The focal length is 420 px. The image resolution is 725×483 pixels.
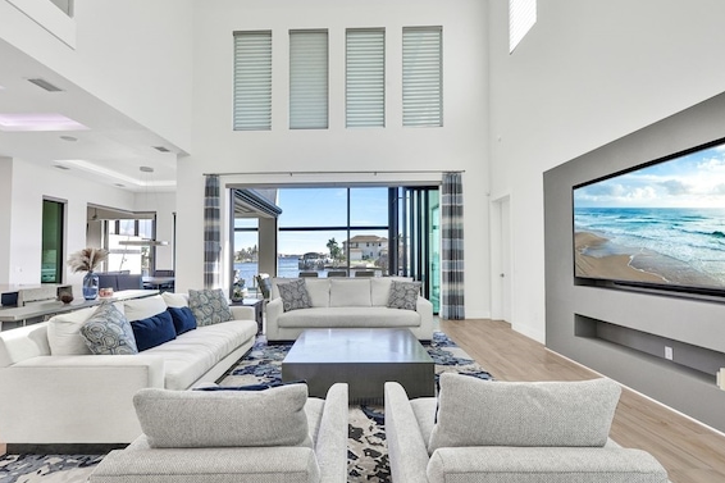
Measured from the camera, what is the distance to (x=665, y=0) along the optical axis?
10.8 feet

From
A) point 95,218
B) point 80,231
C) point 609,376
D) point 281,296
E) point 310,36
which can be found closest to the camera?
point 609,376

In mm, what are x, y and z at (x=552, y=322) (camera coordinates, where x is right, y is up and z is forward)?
(2228, -952, 4977)

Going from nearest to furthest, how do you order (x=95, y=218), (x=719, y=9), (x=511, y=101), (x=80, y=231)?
(x=719, y=9), (x=511, y=101), (x=80, y=231), (x=95, y=218)

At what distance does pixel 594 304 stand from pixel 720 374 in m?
1.39

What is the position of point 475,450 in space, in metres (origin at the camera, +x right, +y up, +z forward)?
(0.32, -0.60, 1.20)

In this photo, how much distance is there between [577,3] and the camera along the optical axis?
450 cm

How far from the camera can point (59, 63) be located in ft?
12.8

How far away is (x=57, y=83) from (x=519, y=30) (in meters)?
5.90

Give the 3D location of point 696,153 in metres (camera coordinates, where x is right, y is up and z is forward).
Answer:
(2.30, 0.61, 2.98)

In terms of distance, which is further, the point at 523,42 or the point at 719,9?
the point at 523,42

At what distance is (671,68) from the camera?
3.27m

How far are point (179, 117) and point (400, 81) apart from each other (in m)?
3.86

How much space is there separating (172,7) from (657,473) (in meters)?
7.86

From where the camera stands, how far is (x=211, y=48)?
292 inches

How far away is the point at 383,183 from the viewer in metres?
7.38

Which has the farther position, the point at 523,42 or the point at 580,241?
the point at 523,42

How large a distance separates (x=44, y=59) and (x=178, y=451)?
13.5ft

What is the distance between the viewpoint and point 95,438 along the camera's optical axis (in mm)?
2291

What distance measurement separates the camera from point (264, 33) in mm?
7540

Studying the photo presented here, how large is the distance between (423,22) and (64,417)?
7.65m

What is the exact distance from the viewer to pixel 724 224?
8.95 feet
